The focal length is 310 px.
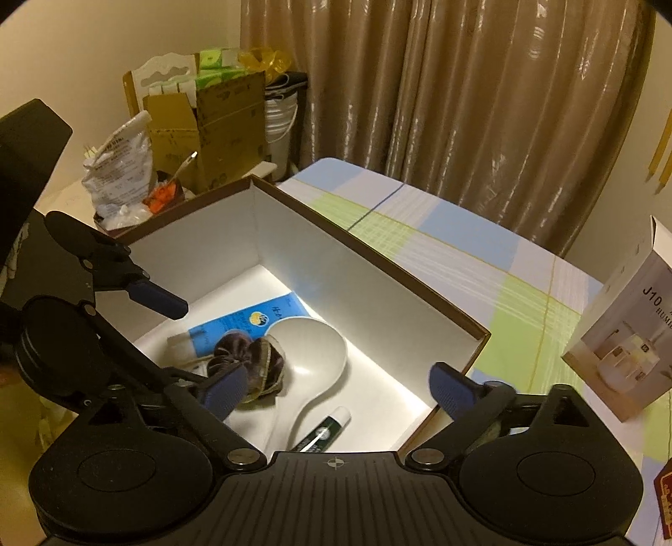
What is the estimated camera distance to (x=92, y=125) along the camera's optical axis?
3.122 feet

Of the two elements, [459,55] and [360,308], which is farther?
[459,55]

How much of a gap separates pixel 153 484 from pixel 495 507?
6.1 centimetres

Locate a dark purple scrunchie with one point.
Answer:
[248,361]

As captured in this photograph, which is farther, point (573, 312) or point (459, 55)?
point (459, 55)

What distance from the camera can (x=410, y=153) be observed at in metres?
1.26

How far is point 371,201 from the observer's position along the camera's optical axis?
0.47 metres

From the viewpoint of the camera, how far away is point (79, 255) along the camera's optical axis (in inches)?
5.39

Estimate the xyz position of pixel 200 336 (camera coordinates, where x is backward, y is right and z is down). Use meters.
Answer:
(-0.263, -0.119, 0.041)

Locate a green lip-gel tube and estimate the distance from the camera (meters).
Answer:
[324,433], 0.228 meters

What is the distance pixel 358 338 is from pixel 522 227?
132.2 cm

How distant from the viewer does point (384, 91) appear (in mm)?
1093

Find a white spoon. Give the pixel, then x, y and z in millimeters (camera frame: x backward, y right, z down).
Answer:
(315, 349), at (-264, -14, 50)

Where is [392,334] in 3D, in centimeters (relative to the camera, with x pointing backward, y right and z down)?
(-24.2, 4.8, 3.4)

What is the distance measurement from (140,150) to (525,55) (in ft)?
4.68

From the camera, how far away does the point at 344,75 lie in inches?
46.28

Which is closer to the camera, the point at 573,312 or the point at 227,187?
the point at 227,187

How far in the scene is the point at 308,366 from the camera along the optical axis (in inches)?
10.39

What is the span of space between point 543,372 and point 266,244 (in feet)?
1.12

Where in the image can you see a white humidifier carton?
[622,345]

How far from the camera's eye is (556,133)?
0.89 meters

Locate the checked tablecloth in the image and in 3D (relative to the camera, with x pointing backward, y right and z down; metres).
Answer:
(462,261), at (-0.396, 0.176, -0.041)
